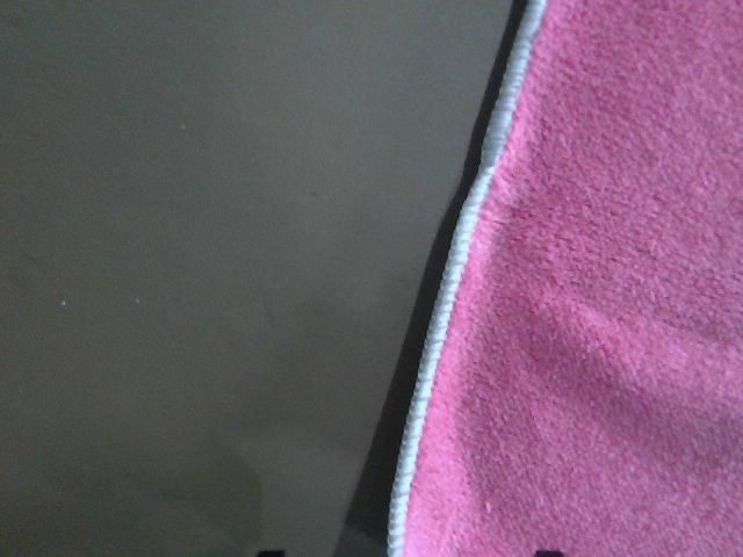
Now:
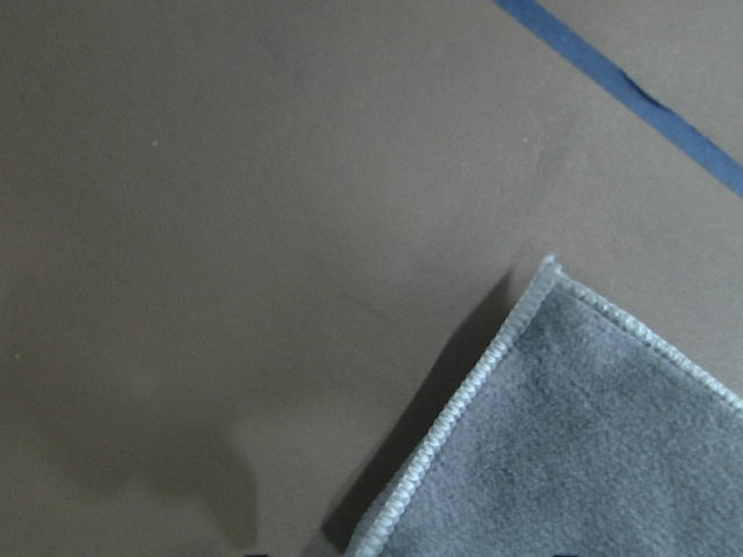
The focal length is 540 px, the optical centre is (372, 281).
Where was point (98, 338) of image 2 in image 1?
[246, 90]
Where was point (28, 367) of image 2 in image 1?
[193, 134]
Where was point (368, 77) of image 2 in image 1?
out of view
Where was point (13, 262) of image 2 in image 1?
[146, 37]
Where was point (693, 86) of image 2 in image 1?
out of view
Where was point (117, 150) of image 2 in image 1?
out of view
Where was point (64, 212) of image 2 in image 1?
out of view
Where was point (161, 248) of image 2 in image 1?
out of view
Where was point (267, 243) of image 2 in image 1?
out of view
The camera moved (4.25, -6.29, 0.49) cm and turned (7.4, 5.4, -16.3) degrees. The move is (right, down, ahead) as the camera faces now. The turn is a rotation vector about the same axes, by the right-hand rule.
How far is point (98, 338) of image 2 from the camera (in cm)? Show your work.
Match in image 1: (246, 90)
Lens distortion: small
With the camera's turn undone = (246, 90) rotated by (-7.4, -5.4, 16.3) degrees = (246, 128)
Parallax in y = 128 - 338 = -210 px
Pixels from centre = 128 - 281 = -153 px
Depth = (focal length * move down - pixels from centre * move ahead) / parallax = (540 * (-6.29) - (-153) * 0.49) / (-210) = (-3396.6 - (-74.97)) / (-210) = -3321.63 / (-210) = 15.8 cm
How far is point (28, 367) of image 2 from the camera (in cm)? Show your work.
Match in image 1: (193, 134)
Lens distortion: small
With the camera's turn undone = (193, 134) rotated by (-7.4, -5.4, 16.3) degrees = (181, 151)
Parallax in y = 151 - 367 = -216 px
Pixels from centre = 151 - 281 = -130 px
Depth = (focal length * move down - pixels from centre * move ahead) / parallax = (540 * (-6.29) - (-130) * 0.49) / (-216) = (-3396.6 - (-63.7)) / (-216) = -3332.9 / (-216) = 15.4 cm
